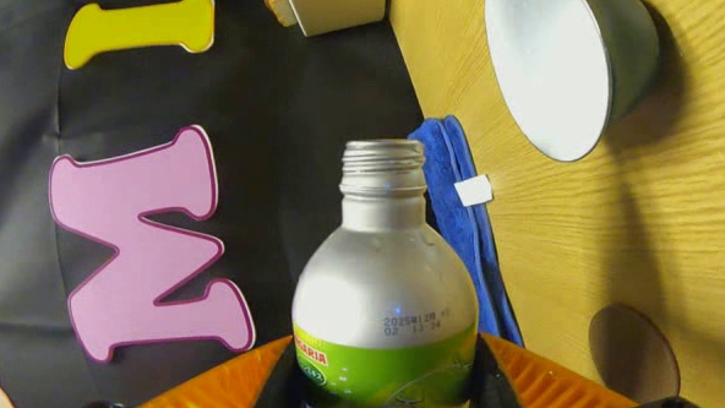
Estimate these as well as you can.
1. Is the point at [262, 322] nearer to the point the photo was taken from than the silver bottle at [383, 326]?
no
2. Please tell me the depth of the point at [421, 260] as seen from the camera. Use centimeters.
10.2
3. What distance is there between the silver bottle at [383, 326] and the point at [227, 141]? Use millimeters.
445
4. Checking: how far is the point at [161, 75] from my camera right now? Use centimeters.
48.5
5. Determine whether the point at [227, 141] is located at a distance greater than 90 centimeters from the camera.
no
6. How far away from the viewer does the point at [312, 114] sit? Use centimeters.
51.1
